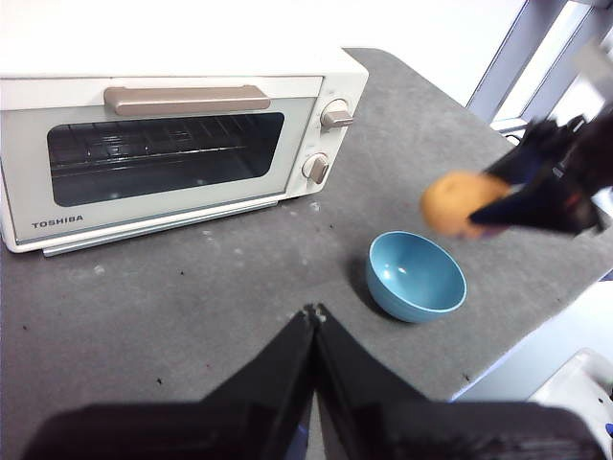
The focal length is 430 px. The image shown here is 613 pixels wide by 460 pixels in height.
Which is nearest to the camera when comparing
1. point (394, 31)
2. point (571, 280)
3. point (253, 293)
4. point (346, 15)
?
point (253, 293)

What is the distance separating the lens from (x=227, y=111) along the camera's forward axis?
41.0cm

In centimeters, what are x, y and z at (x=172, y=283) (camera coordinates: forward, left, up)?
(45.3, 14.6, -5.5)

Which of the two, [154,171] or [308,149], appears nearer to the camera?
[154,171]

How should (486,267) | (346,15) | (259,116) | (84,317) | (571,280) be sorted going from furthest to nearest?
(346,15), (571,280), (486,267), (259,116), (84,317)

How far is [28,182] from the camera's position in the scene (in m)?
0.36

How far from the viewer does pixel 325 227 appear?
595 millimetres

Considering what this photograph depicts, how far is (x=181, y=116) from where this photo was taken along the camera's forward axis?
14.95 inches

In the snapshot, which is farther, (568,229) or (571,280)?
(571,280)

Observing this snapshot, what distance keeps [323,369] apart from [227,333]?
1.140 ft

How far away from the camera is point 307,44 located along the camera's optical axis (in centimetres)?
48.2

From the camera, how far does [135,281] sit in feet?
1.45

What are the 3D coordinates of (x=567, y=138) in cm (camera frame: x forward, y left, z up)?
(38.4, -22.3, 8.1)

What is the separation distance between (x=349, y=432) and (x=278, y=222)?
19.74 inches

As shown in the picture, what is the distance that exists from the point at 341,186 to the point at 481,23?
44.71 inches

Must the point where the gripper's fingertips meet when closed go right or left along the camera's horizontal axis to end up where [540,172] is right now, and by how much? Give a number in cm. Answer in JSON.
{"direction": "right", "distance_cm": 18.7}

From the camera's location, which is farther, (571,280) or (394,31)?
(394,31)

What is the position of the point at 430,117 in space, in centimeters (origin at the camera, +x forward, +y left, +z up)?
(97.7, -26.2, 25.4)

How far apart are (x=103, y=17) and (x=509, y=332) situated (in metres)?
0.57

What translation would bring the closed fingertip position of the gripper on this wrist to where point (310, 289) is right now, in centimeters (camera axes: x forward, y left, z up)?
(38.3, 0.4, -4.0)

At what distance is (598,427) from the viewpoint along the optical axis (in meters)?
0.49

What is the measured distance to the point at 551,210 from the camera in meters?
0.35

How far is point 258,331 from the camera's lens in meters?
0.44

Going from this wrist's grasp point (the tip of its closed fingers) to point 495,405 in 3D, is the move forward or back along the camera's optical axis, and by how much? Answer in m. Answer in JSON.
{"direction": "back", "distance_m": 0.067}

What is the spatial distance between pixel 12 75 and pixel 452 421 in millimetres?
346

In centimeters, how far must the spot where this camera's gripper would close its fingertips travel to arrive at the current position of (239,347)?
32.1

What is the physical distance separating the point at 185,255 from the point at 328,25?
2.642 ft
